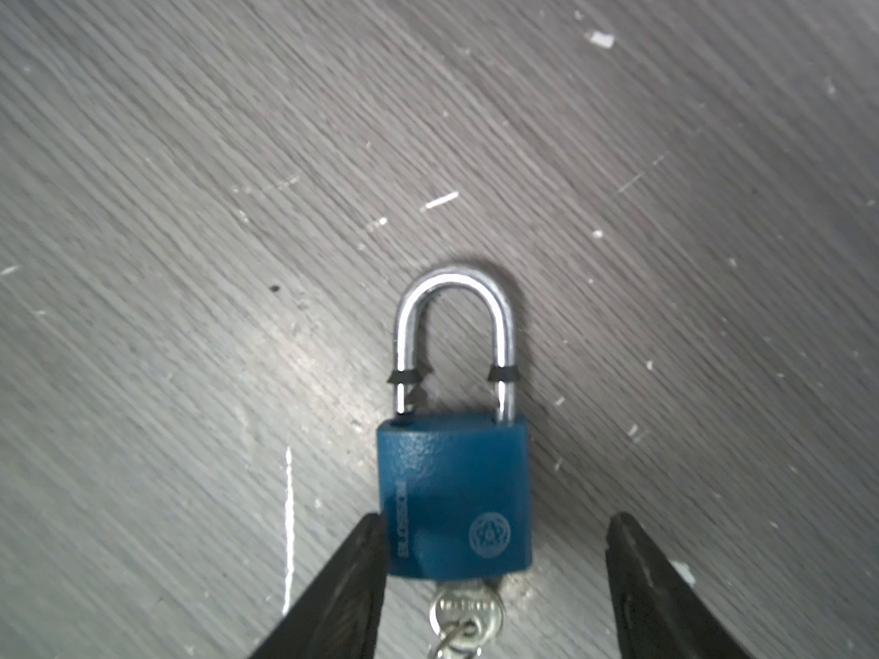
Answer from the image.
To grasp the blue padlock, what opening width is needed in centimeters?
about 3.6 cm
Depth reading at the silver shackle in centimeters?
about 10.4 cm
What is the depth value of the blue padlock in centimeters?
about 9.6 cm
What distance is there between the blue padlock at [451, 459] and the silver shackle at [451, 276] in centimeters?
about 4.2 cm
